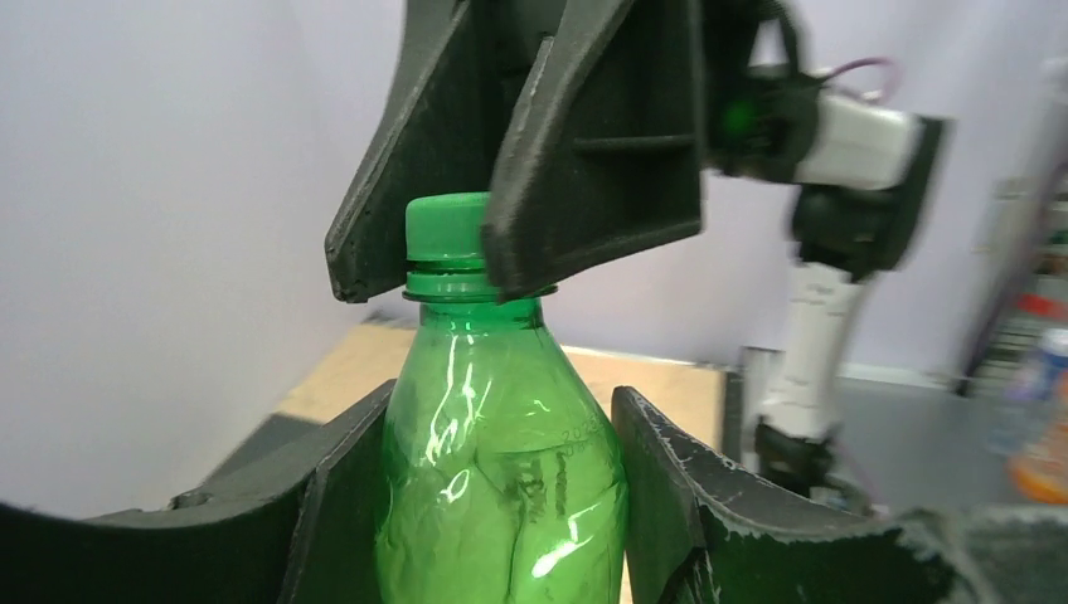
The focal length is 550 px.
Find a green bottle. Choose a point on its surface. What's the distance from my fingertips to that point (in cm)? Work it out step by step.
Where the fingertips would meet: at (513, 394), depth ≈ 14.8 cm
Green bottle: at (501, 521), depth ≈ 9.7 cm
Ahead = object depth - fingertip depth = 9.7 - 14.8 = -5.1 cm
Right of the fingertips ≈ 0.0 cm
Down from the fingertips ≈ 1.5 cm
Straight-line distance = √(ahead² + right² + down²) = √((-5.1)² + 0.0² + 1.5²) = 5.3 cm
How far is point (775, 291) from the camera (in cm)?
85.1
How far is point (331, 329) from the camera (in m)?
1.007
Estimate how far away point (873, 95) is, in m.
0.672
